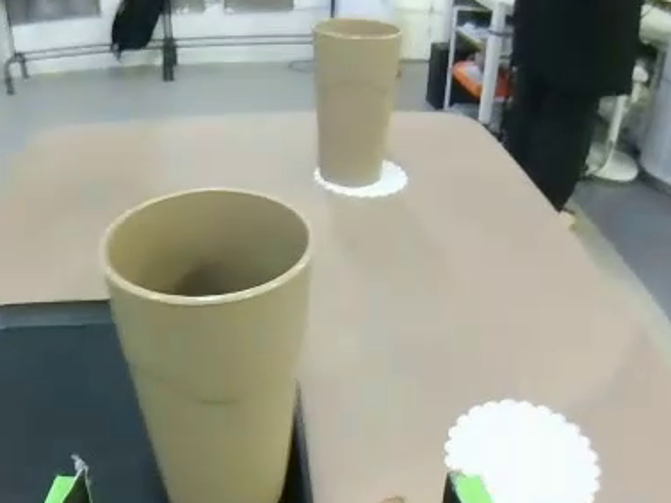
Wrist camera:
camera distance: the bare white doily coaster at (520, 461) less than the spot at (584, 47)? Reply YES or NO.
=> YES.
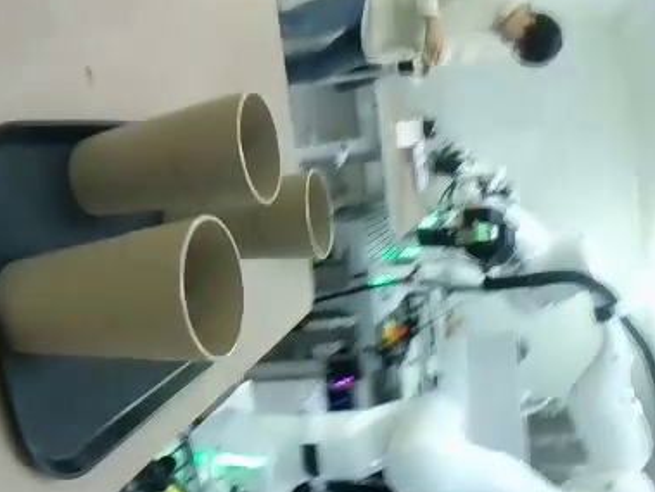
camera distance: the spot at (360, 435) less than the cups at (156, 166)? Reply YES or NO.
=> NO.
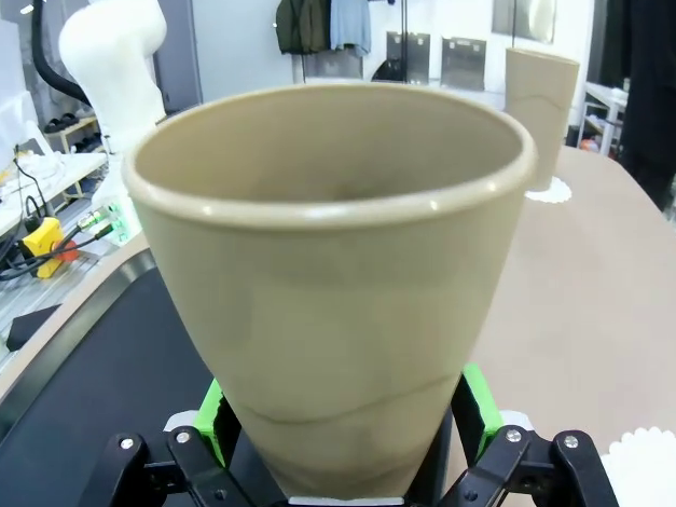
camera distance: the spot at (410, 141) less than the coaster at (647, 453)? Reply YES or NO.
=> YES.
